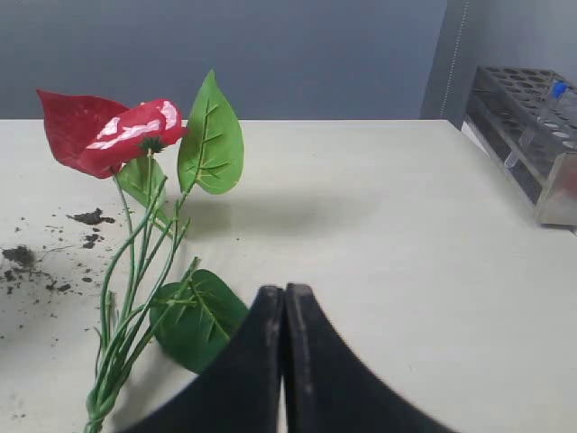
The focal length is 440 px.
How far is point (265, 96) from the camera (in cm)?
94.6
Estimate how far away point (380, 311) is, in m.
0.367
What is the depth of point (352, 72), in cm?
96.3
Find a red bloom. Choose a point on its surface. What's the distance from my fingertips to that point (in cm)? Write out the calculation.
Where the fingertips would meet: at (284, 315), depth ≈ 12.0 cm
Red bloom: at (95, 134), depth ≈ 42.5 cm
Forward = object depth - fingertip depth = 42.5 - 12.0 = 30.5 cm
Right of the fingertips ≈ -18.2 cm
Down from the fingertips ≈ -9.2 cm
Total distance = √(forward² + right² + down²) = √(30.5² + (-18.2)² + (-9.2)²) = 36.7 cm
